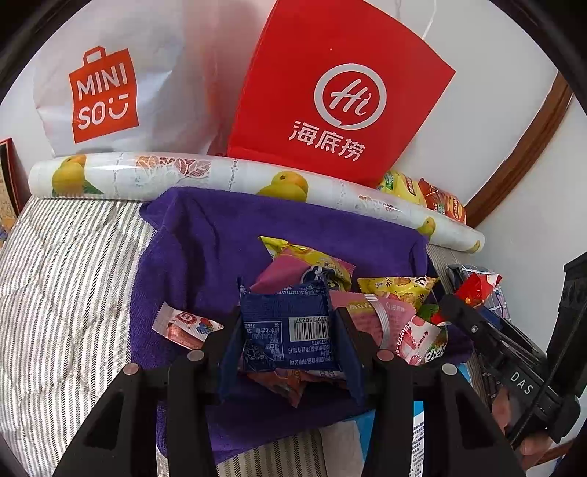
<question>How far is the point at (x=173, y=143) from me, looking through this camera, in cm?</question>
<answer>19.8 cm.</answer>
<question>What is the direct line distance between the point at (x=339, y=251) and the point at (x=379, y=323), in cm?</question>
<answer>13.1 cm.</answer>
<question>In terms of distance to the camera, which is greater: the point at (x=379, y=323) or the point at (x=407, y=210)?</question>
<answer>The point at (x=407, y=210).</answer>
